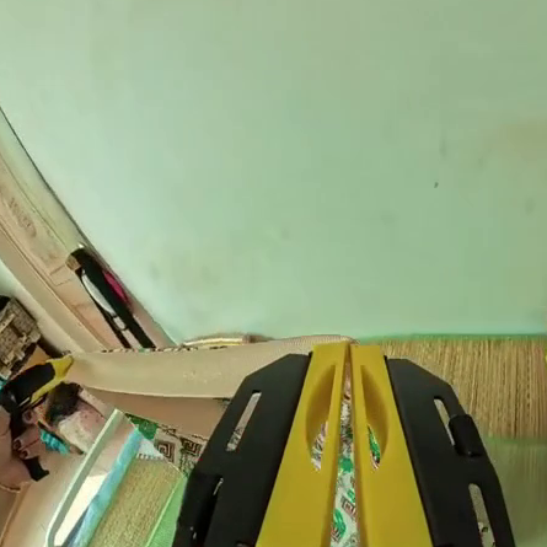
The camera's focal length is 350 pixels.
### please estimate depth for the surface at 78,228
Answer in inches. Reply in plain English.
By my estimate, the surface at 78,228 is 51.1 inches from the camera.

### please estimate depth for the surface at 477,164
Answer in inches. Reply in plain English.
By my estimate, the surface at 477,164 is 22.9 inches from the camera.

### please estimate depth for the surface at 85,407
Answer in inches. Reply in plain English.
By my estimate, the surface at 85,407 is 85.4 inches from the camera.

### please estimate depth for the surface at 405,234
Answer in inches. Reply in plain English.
By my estimate, the surface at 405,234 is 29.3 inches from the camera.

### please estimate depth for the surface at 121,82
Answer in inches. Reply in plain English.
By my estimate, the surface at 121,82 is 31.7 inches from the camera.

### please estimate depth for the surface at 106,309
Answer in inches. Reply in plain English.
By my estimate, the surface at 106,309 is 55.1 inches from the camera.

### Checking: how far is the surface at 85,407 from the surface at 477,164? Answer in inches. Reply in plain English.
Going straight from the surface at 85,407 to the surface at 477,164 covers 101.6 inches.

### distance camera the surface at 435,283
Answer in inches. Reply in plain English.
The photo places the surface at 435,283 at a depth of 30.7 inches.

